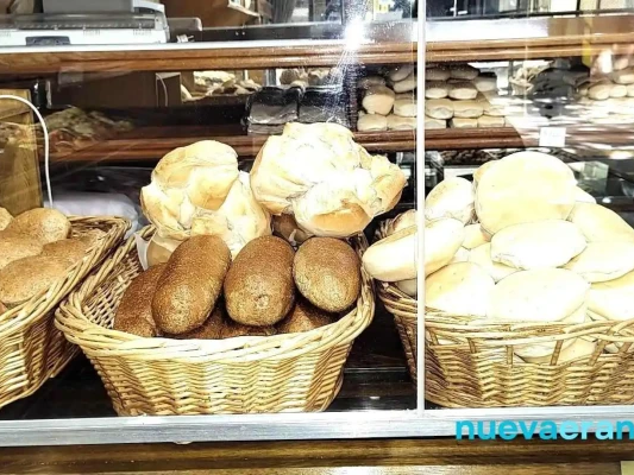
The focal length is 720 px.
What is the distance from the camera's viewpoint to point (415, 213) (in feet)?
3.79

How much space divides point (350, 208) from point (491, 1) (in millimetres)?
1749

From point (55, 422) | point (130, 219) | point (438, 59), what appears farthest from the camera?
point (438, 59)

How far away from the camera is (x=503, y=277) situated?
3.49 feet

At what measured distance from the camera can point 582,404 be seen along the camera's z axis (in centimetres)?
102

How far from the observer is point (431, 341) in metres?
1.01

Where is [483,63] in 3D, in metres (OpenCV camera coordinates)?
(0.50, -0.53, 2.17)

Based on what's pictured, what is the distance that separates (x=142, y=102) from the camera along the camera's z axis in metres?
2.17

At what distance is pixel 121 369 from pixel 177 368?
0.09 metres

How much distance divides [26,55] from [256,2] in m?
0.68

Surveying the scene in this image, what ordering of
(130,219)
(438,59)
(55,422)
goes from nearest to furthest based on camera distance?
1. (55,422)
2. (130,219)
3. (438,59)

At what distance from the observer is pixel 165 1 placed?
223 centimetres

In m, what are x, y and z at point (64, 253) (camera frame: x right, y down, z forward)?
(-0.44, 0.03, 1.28)

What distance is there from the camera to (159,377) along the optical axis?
99cm

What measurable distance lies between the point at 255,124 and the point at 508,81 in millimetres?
826

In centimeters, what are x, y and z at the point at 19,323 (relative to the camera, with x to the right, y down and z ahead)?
(-43, 12, 105)

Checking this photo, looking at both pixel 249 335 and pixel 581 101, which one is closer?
pixel 249 335

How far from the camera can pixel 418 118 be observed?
39.8 inches

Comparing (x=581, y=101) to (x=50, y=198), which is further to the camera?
(x=581, y=101)

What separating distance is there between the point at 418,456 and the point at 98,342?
1.61 feet

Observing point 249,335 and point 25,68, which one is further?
point 25,68

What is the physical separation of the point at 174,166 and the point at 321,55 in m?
0.72

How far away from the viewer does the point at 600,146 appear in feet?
7.65
